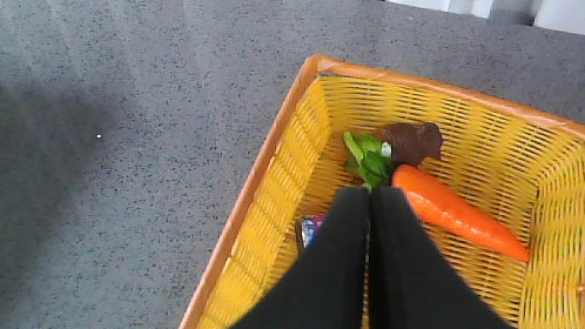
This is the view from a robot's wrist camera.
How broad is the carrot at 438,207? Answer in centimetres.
around 2.9 centimetres
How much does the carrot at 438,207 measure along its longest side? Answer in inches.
around 5.1 inches
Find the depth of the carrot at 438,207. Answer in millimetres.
around 498 millimetres
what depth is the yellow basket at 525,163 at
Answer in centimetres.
around 55.6 centimetres
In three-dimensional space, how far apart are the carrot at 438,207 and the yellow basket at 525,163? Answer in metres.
around 0.112 metres
